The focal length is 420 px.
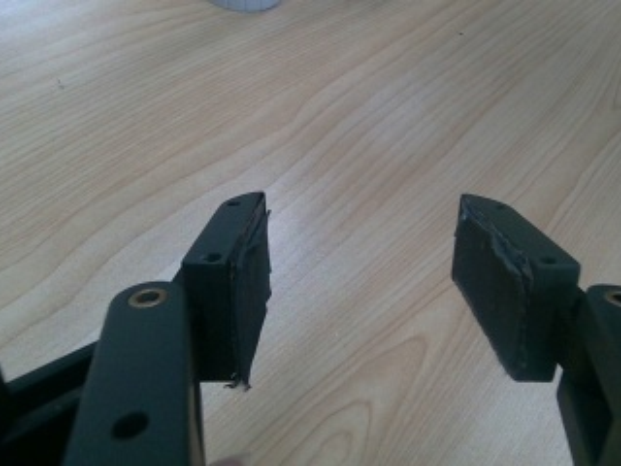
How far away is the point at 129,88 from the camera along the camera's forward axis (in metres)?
0.219

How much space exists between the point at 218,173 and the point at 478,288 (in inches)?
5.54

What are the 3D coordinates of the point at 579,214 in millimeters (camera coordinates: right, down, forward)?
(147, -10, 221)

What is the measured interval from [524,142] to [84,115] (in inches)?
9.35

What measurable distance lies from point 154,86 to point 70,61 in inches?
1.74

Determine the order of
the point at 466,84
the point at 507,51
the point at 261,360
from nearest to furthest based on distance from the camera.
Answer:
the point at 261,360, the point at 466,84, the point at 507,51

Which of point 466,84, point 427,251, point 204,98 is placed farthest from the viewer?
point 466,84

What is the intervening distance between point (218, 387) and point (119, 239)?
0.075m

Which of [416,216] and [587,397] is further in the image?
[416,216]

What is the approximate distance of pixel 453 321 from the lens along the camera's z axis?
0.603ft

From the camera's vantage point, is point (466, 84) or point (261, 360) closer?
point (261, 360)

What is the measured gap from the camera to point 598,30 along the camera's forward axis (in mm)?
304

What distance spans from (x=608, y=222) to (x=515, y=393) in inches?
4.62

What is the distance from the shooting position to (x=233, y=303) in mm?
82

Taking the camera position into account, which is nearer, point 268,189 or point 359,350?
point 359,350

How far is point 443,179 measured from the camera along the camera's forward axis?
219mm

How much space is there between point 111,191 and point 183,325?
5.62 inches

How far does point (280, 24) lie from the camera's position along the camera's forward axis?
25.6 centimetres

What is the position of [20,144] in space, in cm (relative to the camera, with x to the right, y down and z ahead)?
(-13.1, -4.0, 19.6)

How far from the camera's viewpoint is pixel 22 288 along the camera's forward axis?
6.64 inches

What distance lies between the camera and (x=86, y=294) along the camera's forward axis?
0.171 metres

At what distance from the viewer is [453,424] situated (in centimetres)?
16.4

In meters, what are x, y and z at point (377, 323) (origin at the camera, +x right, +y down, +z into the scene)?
(0.029, 0.039, 0.179)
